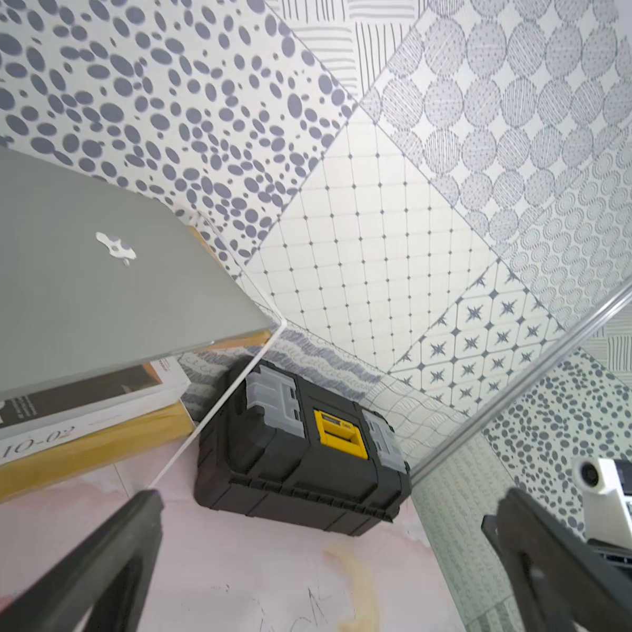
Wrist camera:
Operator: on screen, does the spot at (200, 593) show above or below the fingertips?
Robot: Below
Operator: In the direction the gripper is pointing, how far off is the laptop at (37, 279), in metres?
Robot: 0.134 m
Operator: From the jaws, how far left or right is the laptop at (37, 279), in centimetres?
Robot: Left 17.6 cm
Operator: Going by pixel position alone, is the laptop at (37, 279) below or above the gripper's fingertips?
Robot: Above
